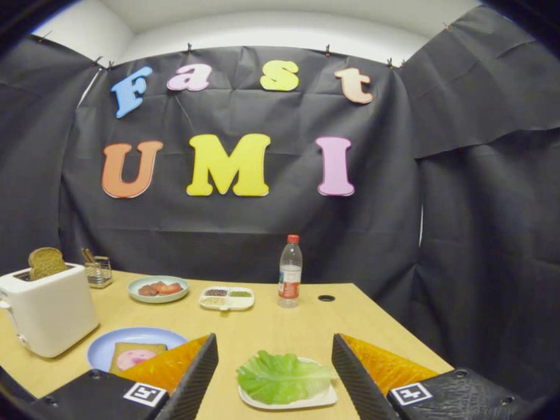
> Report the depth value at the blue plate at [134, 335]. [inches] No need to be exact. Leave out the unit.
14
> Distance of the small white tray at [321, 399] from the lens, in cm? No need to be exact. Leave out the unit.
22
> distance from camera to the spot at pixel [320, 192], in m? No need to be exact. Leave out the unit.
1.00
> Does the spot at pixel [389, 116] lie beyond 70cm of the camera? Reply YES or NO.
YES
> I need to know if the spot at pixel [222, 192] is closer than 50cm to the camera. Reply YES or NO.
NO
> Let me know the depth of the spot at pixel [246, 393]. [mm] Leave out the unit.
233
